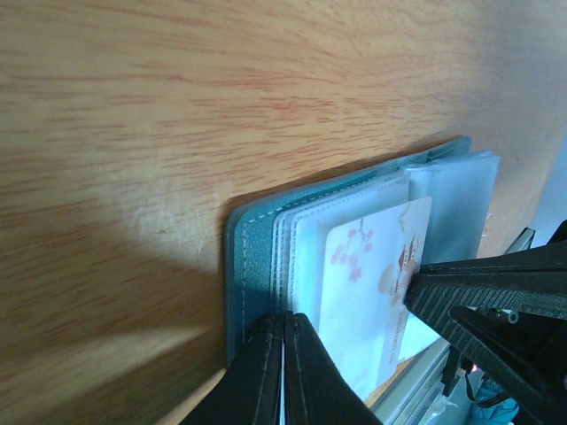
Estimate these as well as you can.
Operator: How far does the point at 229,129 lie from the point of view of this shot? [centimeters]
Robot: ~7.0 cm.
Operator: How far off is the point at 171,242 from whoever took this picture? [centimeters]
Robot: ~6.8 cm.
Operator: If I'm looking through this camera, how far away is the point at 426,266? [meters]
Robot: ~0.138 m.
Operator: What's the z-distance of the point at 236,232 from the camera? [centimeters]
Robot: ~7.5 cm.
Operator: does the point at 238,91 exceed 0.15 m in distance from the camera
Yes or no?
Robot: No.
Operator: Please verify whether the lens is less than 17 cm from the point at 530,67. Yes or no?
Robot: No.
